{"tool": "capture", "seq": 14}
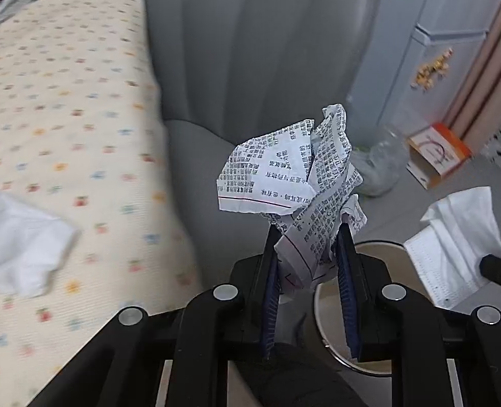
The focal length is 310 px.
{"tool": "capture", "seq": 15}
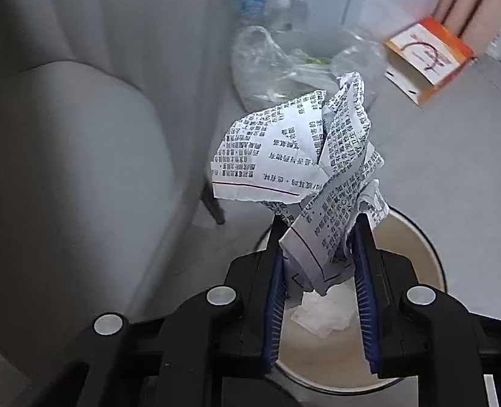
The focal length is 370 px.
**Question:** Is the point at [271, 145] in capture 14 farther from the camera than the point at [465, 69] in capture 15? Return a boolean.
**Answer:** false

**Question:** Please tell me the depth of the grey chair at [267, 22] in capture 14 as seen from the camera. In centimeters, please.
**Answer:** 41.4 cm

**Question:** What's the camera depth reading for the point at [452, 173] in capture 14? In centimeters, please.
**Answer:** 112.1 cm

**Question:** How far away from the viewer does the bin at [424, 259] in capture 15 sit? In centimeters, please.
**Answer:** 43.5 cm

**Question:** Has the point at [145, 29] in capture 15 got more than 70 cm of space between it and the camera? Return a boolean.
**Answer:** false

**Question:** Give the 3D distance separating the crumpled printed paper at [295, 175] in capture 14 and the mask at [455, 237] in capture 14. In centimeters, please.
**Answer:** 18.9 cm

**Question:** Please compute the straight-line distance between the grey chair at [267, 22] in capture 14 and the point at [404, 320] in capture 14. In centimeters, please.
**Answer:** 45.9 cm

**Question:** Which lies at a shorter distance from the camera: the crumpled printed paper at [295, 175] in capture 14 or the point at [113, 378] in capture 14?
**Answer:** the point at [113, 378] in capture 14

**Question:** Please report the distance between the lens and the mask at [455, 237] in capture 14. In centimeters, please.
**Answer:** 21.8 cm

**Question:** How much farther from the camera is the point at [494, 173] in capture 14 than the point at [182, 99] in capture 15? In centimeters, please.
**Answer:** 80.9 cm

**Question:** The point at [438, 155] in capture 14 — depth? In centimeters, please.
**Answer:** 105.5 cm

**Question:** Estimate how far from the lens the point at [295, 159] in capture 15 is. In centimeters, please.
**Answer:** 11.4 cm

